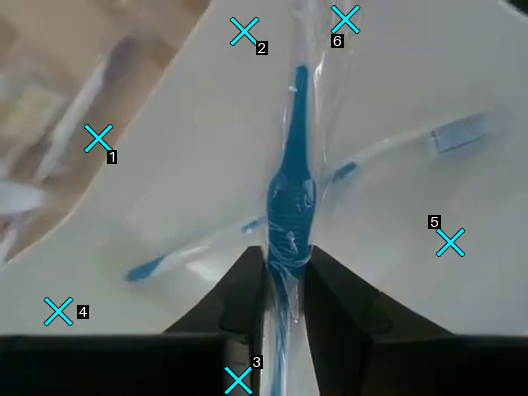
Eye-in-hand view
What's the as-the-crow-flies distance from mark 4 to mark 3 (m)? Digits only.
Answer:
0.182
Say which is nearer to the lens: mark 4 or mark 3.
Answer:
mark 3
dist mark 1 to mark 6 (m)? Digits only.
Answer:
0.133
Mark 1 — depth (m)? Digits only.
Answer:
0.176
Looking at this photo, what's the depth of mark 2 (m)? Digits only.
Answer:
0.170
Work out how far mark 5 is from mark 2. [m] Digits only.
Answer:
0.145
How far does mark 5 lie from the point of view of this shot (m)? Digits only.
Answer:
0.180
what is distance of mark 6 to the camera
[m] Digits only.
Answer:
0.168
